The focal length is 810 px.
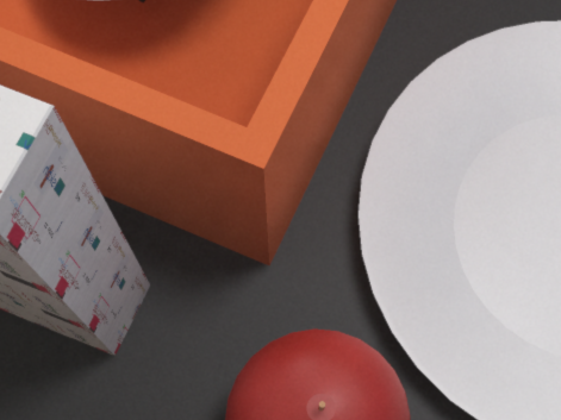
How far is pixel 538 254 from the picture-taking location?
426mm

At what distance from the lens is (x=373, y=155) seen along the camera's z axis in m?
0.432

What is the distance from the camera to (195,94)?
46.5cm

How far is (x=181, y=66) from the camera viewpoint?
47.2 cm

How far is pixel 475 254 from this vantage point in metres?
0.427

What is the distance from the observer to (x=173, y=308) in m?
0.421

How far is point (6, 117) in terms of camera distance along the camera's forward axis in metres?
0.251

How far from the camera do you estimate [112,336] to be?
0.394m
